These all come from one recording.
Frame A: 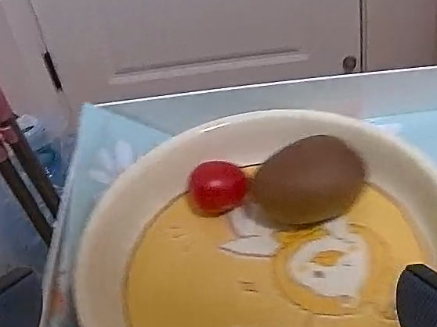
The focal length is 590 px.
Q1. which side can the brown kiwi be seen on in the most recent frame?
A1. right

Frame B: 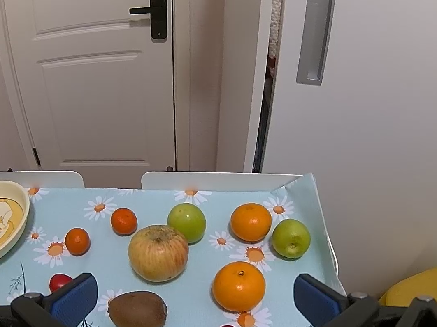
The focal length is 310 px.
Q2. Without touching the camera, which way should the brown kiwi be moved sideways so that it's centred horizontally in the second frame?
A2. right

